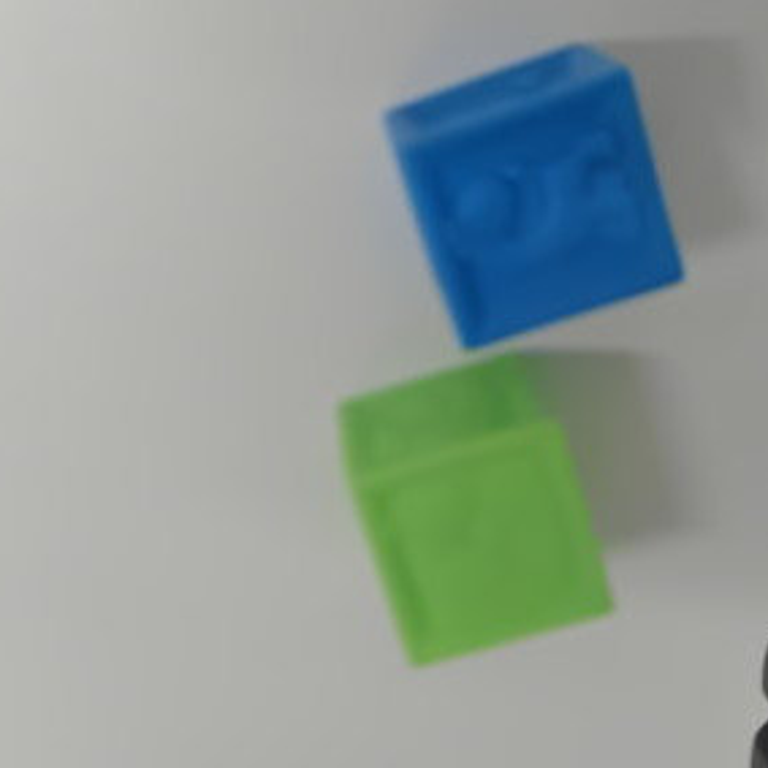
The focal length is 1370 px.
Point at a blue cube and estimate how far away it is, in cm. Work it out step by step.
Pixel: (527, 164)
Edge pixels: (423, 229), (650, 155)
Size in pixels = √((650 − 423)² + (229 − 155)²) = 239 px
Physical size ≈ 5.4 cm
Depth = focal length × physical size / size in pixels = 1370 × 5.4 / 239 = 31.0 cm
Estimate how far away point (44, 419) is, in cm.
38.9
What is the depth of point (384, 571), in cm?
34.4
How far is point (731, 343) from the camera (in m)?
0.378
